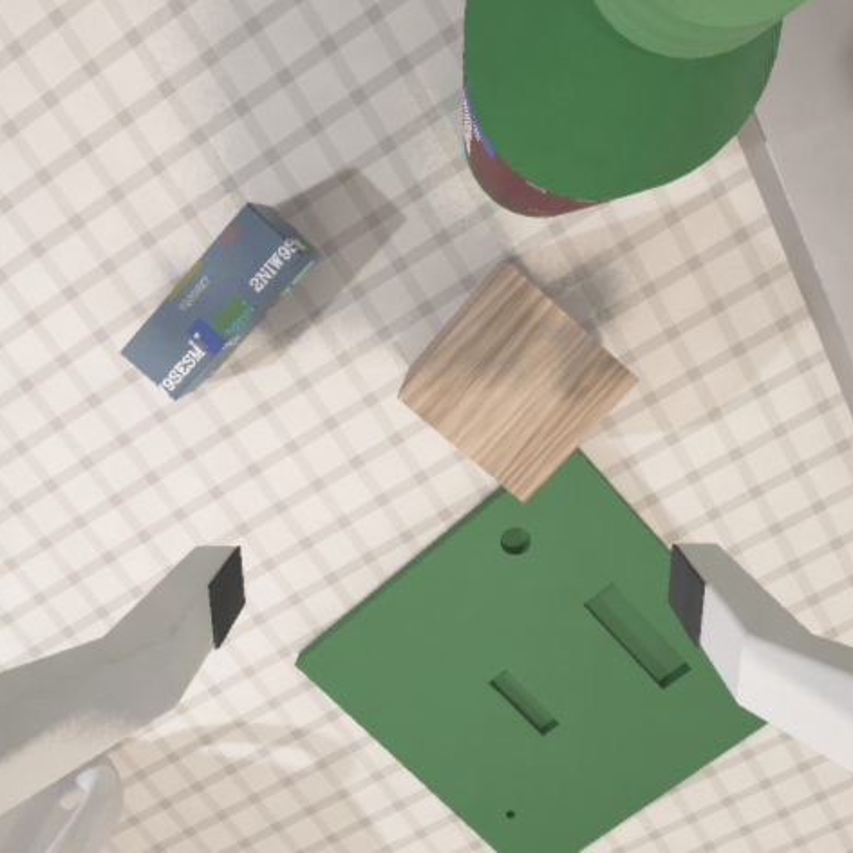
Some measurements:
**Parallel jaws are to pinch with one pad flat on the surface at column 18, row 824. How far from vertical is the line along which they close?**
90°.

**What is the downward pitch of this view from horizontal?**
74°.

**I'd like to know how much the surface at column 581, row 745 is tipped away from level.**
0°.

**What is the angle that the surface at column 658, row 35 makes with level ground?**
90°.

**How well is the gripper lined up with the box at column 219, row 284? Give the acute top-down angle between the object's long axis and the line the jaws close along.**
45°.

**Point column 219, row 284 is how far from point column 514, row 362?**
4.1 inches.

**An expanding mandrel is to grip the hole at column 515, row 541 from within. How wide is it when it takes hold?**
0.5 inches.

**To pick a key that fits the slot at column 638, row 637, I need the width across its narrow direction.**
0.6 inches.

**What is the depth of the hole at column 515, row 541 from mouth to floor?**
0.3 inches.

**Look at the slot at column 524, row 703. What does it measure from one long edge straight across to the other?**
0.4 inches.

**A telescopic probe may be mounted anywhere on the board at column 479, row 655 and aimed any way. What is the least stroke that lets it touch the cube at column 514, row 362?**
0.3 inches.

